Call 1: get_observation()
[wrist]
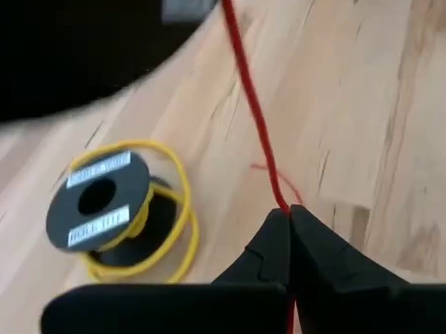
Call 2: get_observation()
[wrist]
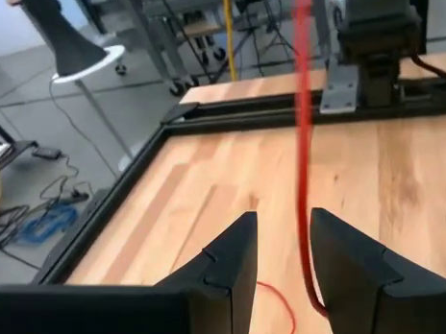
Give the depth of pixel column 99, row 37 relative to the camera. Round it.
321 cm
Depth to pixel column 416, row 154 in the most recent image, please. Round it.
35 cm
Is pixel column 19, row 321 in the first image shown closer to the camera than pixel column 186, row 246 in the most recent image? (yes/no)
yes
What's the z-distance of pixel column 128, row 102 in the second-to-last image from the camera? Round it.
29 cm
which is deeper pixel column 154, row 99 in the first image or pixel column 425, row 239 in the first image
pixel column 154, row 99 in the first image
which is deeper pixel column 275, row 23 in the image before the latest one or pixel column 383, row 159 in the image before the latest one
pixel column 275, row 23 in the image before the latest one
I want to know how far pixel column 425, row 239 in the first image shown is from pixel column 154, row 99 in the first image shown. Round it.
23 cm
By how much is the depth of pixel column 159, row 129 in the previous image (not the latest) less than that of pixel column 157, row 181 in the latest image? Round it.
23 cm
